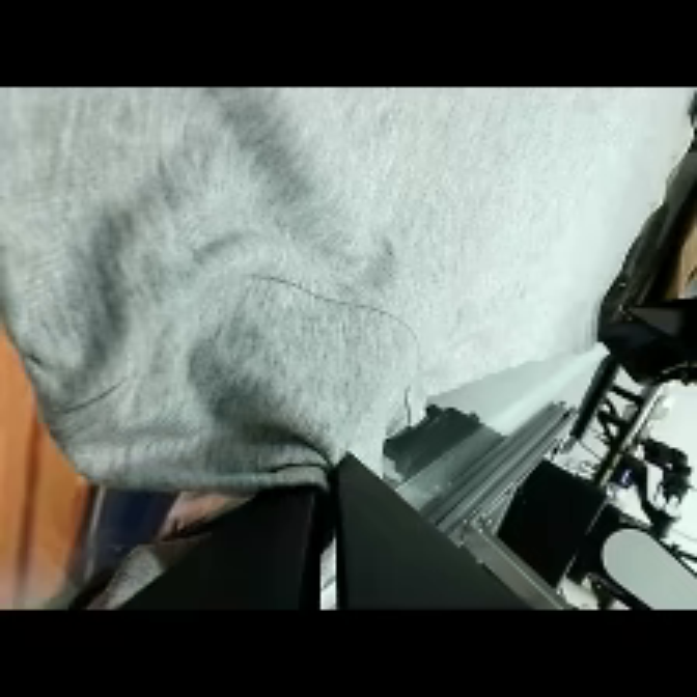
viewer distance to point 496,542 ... 56.3 centimetres
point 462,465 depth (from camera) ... 56.4 centimetres
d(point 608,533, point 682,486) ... 220.3 centimetres
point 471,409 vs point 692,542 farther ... point 692,542
